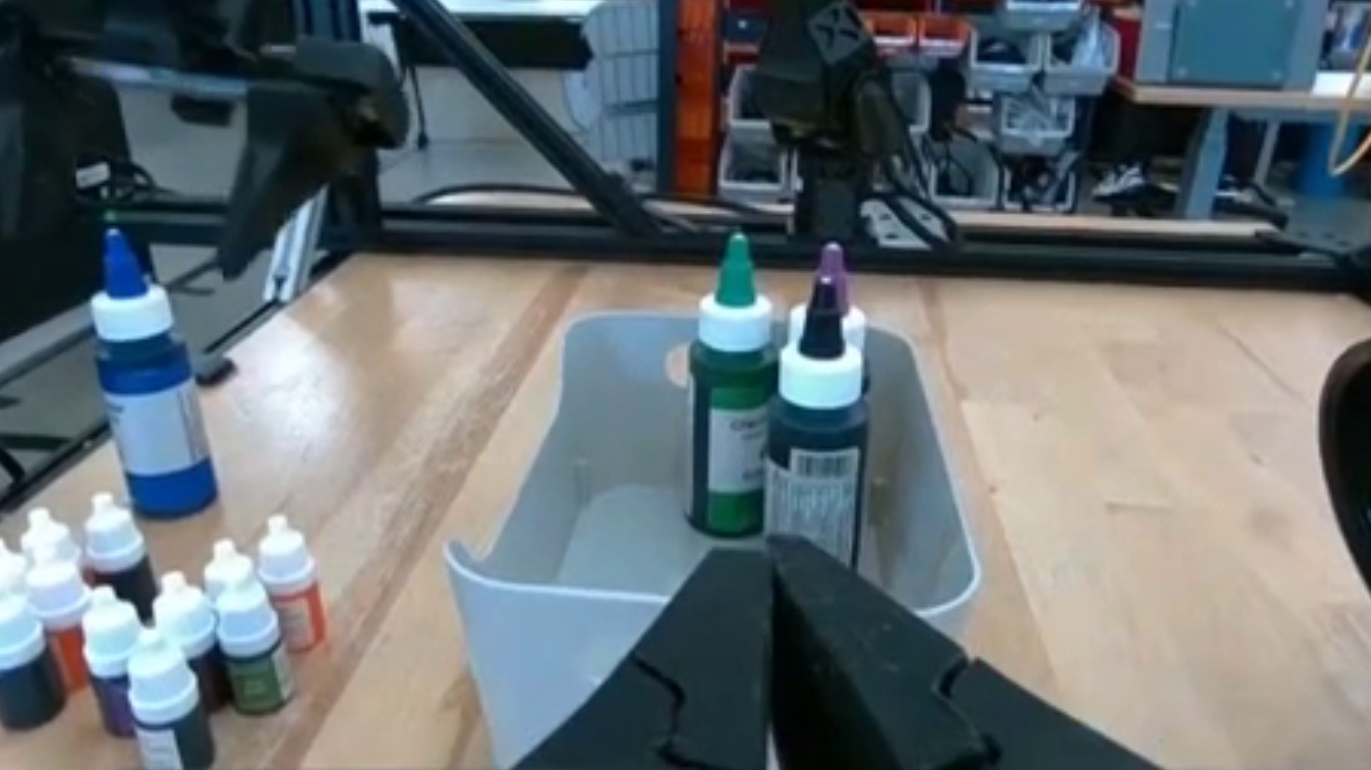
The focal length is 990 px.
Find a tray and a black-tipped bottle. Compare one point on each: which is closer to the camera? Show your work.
Tray: pixel (563, 594), depth: about 23.5 cm
Black-tipped bottle: pixel (816, 453), depth: about 32.9 cm
Depths: 23.5 < 32.9
Answer: tray
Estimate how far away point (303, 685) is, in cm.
32.7
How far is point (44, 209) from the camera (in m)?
0.39
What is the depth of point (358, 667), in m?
0.34
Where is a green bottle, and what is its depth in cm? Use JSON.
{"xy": [734, 355], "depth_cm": 36.7}
